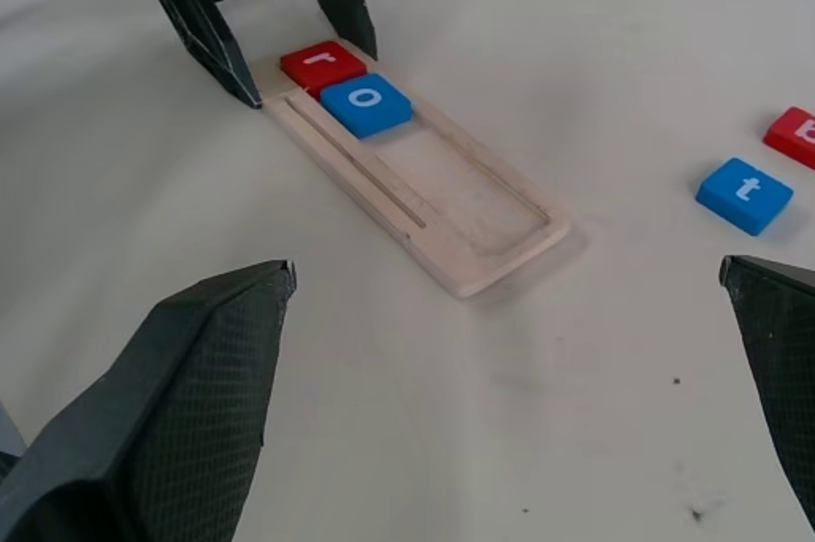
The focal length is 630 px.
> For the log: distance between the narrow pale wooden tray seen at x=463, y=213 and the blue block seen at x=741, y=194 (centimeters)? Roughly is fine.
I'd say 12 centimetres.
> Measured side to side, is the blue block seen at x=741, y=194 larger than 1 centimetre? Write 1 for yes and 0 for no.
1
> Guess how far the blue block seen at x=741, y=194 is from the lens. I need it in centimeters. Roughly is fine.
Close to 26 centimetres.
